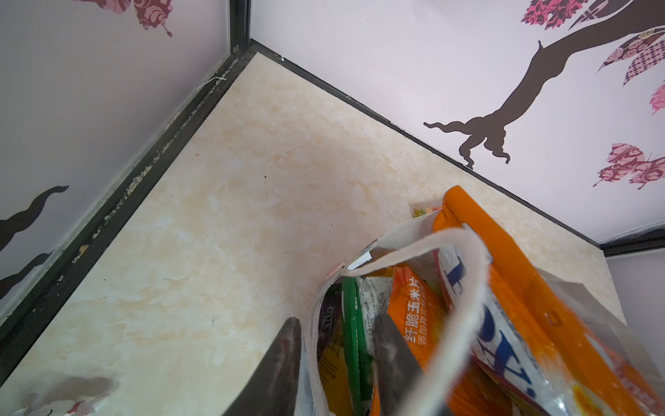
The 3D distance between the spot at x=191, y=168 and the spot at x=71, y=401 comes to 26.3 cm.
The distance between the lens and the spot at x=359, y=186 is 45.9 cm.
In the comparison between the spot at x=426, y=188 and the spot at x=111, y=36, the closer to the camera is the spot at x=111, y=36.
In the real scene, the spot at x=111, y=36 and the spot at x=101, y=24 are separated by 1.5 cm, point to point.
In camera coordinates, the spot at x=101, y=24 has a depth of 24.5 cm.
